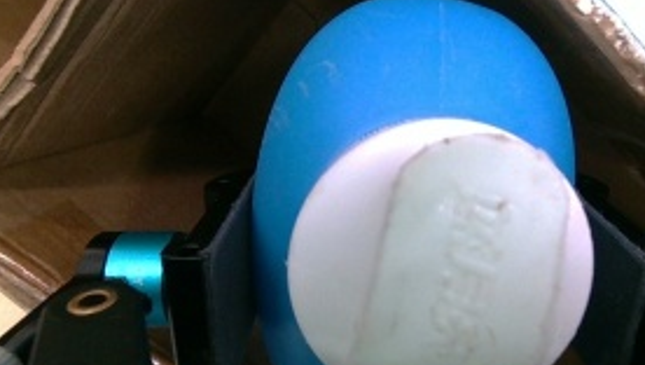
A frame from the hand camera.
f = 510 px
1. Locate a bottle with one point. Not visible? Then just say "can't see it".
(410, 265)
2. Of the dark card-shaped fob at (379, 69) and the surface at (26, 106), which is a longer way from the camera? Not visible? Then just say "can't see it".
can't see it
3. Check if the surface at (199, 356) is closer to camera than the surface at (19, 204). Return a boolean.
True
4. Between the surface at (496, 284) and the surface at (36, 242), what's the distance?
0.082 m.
